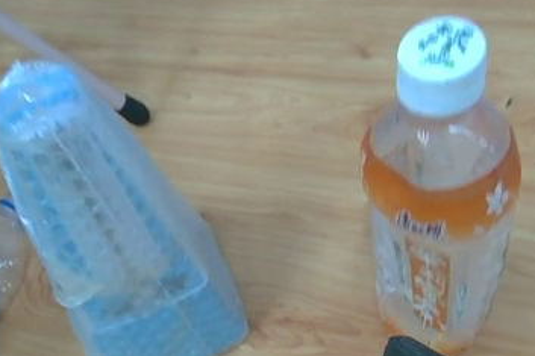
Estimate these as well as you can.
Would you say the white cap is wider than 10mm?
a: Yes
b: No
a
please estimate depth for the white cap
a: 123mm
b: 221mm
b
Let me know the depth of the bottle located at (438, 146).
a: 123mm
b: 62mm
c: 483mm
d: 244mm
d
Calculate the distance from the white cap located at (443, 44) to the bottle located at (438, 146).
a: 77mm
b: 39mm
b
